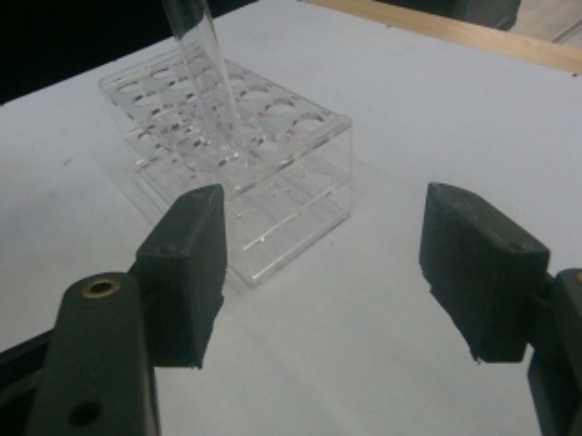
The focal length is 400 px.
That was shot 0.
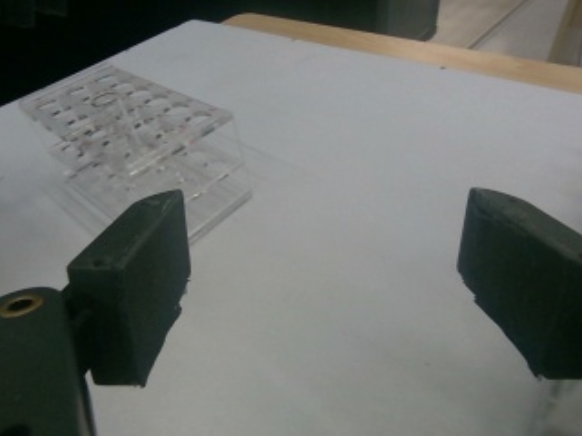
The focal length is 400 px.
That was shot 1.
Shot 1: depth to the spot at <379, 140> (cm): 33.3
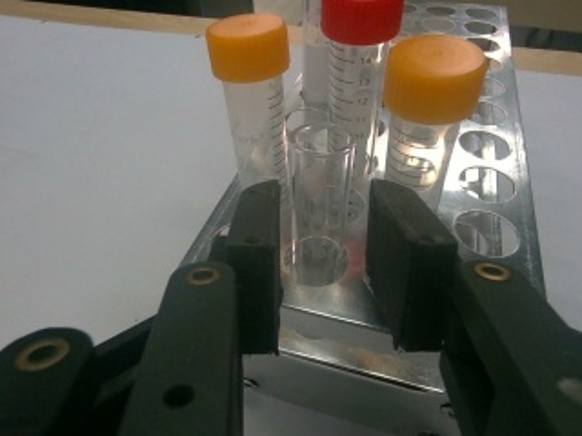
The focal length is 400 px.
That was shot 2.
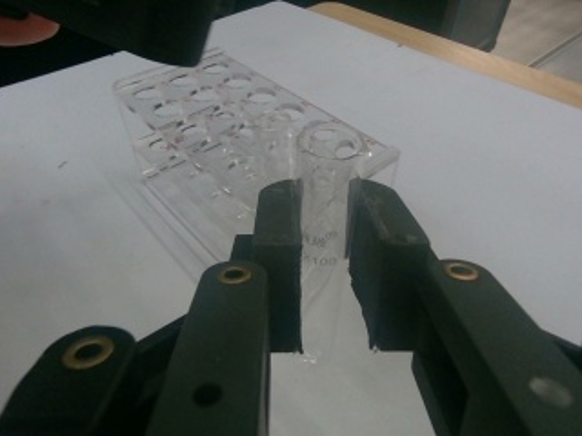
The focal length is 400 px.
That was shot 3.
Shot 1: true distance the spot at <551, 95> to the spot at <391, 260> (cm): 24.8
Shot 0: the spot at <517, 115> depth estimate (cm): 31.0
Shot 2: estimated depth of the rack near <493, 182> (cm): 13.6
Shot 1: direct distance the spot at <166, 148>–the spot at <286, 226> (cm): 9.4
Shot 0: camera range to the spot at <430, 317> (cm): 20.1
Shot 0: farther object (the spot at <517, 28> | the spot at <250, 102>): spot at <517, 28>
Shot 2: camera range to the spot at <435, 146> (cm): 9.3
